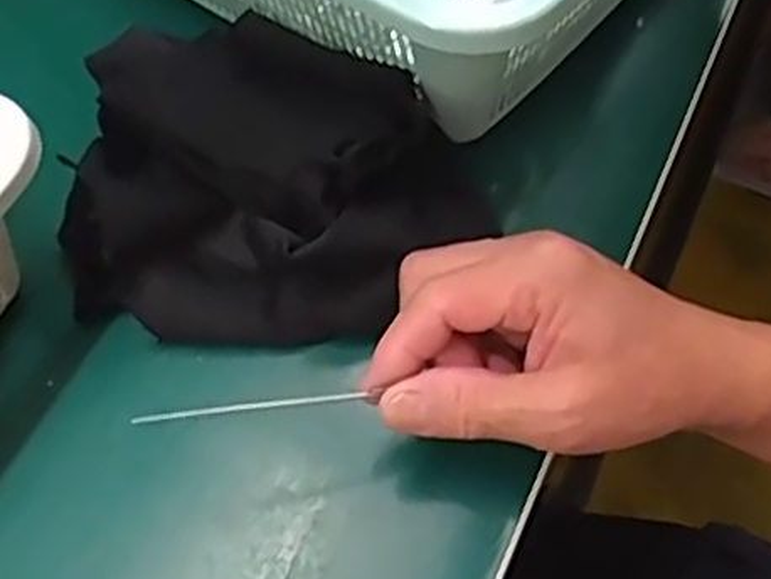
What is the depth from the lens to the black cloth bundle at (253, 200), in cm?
40.8
